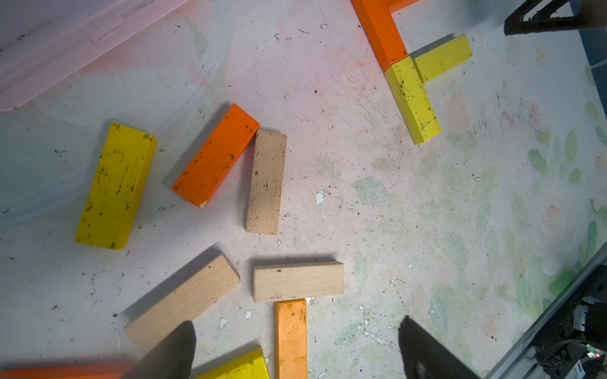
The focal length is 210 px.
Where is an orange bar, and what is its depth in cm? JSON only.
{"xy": [291, 338], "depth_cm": 20.0}
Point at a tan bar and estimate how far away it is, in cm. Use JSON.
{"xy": [297, 281], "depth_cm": 20.1}
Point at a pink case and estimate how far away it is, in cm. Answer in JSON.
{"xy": [65, 43], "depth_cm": 14.8}
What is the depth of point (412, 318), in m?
0.251
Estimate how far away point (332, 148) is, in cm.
22.7
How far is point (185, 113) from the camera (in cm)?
19.0
